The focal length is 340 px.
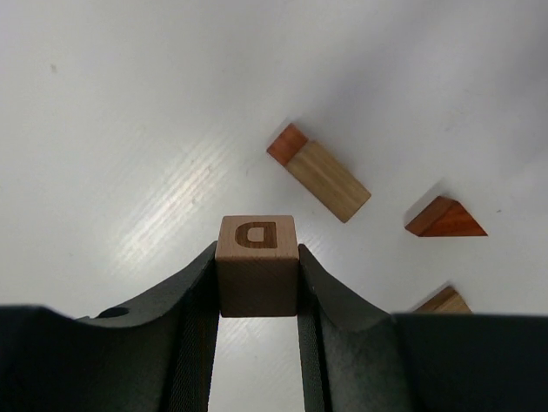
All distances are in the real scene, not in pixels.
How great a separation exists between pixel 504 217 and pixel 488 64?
134mm

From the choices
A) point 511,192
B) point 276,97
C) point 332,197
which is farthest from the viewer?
point 511,192

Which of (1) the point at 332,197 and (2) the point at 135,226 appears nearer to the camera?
(1) the point at 332,197

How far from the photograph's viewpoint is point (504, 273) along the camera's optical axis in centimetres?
31.7

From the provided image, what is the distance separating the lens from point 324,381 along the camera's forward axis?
60mm

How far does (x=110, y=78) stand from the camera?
270 mm

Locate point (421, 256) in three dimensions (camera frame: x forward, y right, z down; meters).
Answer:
(0.310, 0.135, 0.046)

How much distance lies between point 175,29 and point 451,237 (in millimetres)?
295

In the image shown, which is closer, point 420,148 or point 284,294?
point 284,294

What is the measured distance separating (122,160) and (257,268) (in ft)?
0.683

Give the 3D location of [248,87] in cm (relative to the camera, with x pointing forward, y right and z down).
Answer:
(27.6, -2.1, -9.6)

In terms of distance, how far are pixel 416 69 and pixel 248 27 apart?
141 millimetres

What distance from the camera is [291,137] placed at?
27.2 cm

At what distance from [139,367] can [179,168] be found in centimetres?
24.2

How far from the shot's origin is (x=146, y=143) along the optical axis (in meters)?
0.280

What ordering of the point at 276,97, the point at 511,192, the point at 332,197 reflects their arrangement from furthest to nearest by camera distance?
1. the point at 511,192
2. the point at 276,97
3. the point at 332,197

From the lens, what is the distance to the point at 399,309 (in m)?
0.319

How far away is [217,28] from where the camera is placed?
267 millimetres

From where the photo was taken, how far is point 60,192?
0.284 m

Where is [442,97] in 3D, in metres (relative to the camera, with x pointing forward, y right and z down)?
(0.285, 0.141, -0.091)

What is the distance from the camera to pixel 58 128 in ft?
0.900

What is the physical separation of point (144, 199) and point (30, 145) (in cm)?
10.0

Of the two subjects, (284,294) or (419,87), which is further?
(419,87)
